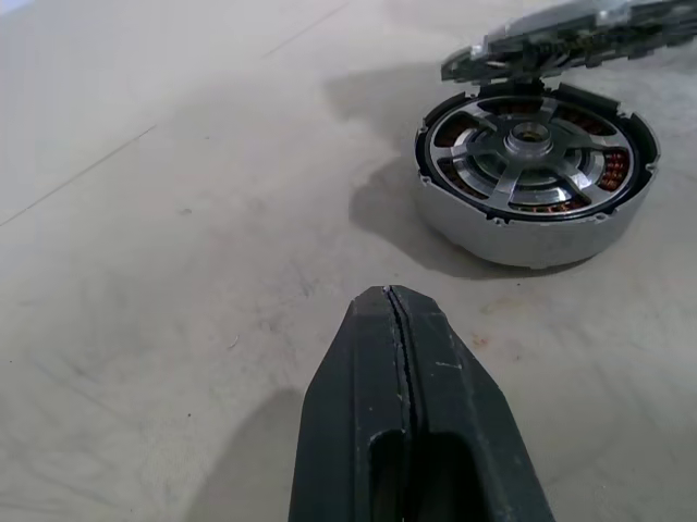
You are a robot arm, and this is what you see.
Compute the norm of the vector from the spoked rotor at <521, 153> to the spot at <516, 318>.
64mm
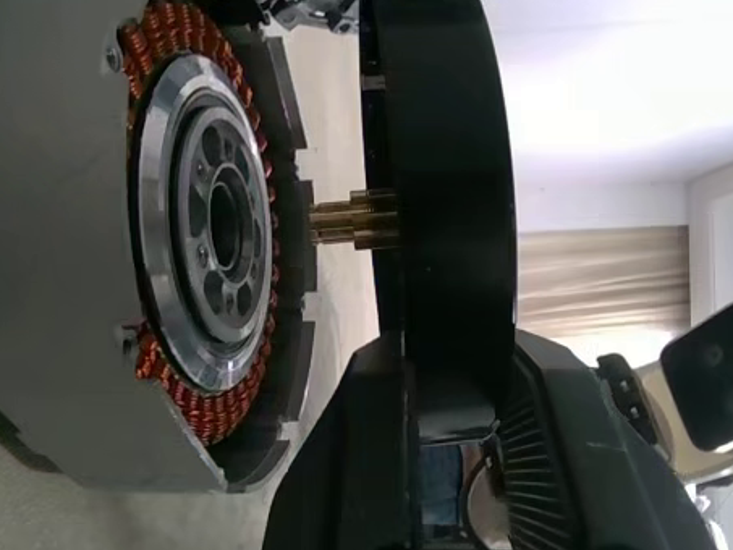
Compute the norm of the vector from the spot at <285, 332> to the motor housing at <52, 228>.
92mm
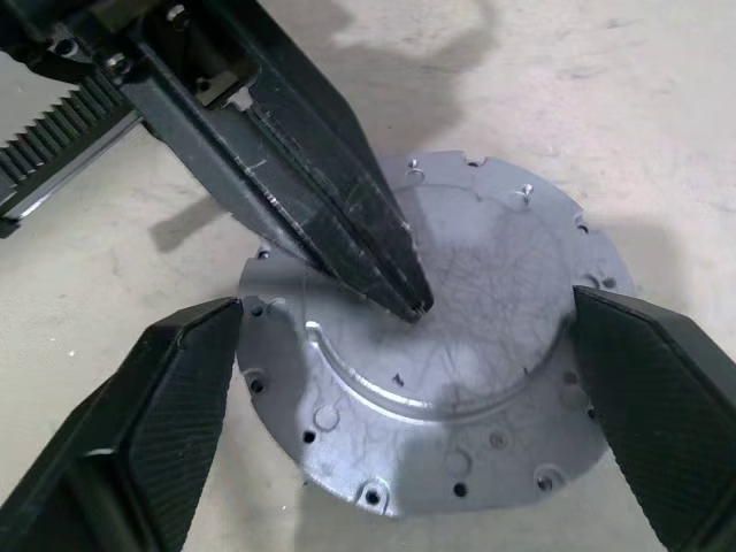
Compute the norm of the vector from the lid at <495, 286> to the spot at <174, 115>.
73mm
